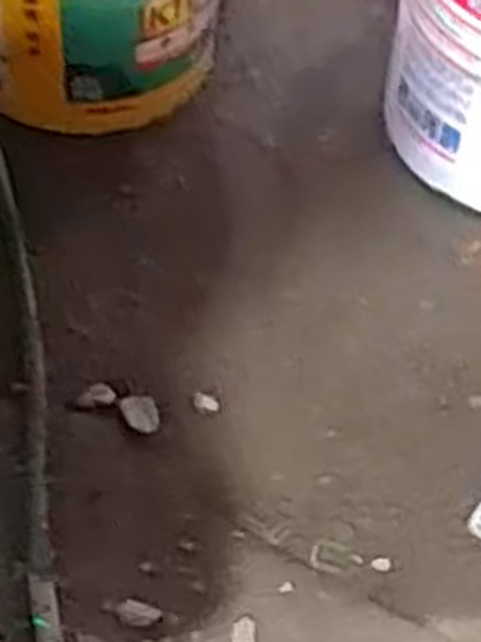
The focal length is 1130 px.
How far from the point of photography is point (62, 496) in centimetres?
89.8

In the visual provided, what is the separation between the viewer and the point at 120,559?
86.3 centimetres

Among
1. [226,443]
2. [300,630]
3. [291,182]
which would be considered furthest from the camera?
[291,182]

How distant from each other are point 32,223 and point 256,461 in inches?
14.08

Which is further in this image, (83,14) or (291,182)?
(291,182)

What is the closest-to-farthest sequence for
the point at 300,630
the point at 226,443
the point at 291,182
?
1. the point at 300,630
2. the point at 226,443
3. the point at 291,182

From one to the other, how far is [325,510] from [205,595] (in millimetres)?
134

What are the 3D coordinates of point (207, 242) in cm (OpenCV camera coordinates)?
(-3.2, -7.4, 112.7)

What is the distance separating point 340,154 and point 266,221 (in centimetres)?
11.5

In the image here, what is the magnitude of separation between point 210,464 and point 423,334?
0.836ft

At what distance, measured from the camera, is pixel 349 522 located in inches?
36.35

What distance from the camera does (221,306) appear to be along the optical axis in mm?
1064

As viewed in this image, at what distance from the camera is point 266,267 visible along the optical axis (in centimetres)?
109.5

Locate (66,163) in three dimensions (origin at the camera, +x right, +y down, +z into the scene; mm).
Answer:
(-168, -150, 1138)

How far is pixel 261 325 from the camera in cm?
104.8

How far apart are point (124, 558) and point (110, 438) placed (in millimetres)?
123

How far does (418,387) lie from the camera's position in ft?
3.354

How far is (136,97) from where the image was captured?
3.689ft

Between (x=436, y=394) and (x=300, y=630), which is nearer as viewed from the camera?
(x=300, y=630)

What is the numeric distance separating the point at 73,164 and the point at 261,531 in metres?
0.434

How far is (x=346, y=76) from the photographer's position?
4.093ft

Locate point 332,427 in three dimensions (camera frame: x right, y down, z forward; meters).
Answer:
(0.080, 0.093, 0.981)

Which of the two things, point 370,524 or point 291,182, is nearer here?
point 370,524
